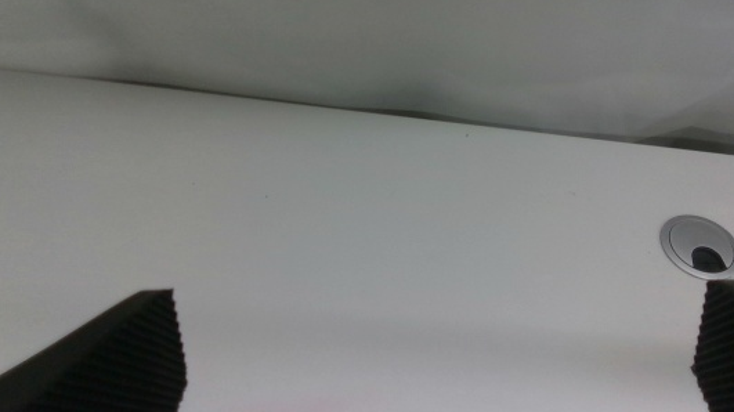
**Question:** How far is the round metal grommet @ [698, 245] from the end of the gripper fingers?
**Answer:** 375 mm

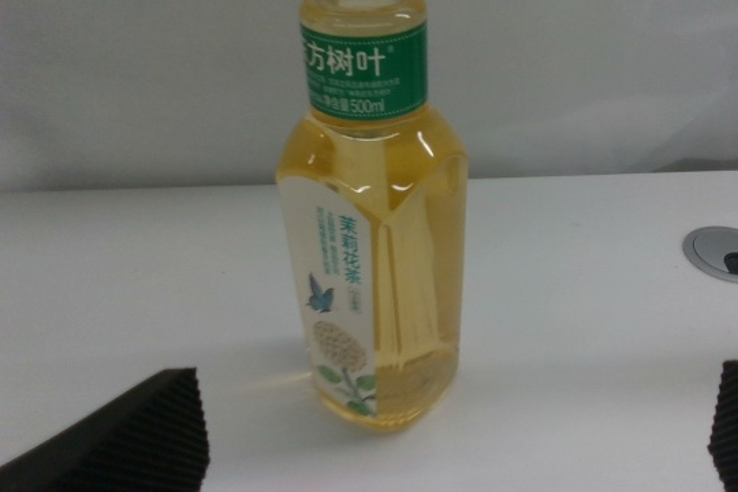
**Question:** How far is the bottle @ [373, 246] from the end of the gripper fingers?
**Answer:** 97 mm

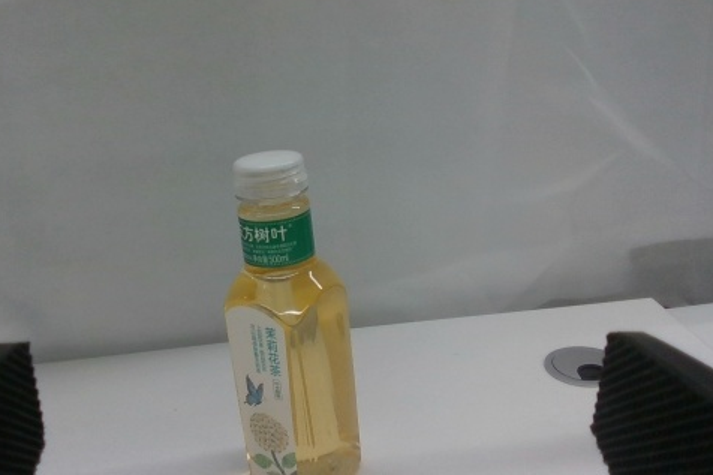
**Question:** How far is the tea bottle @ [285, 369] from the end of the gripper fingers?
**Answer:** 248 mm

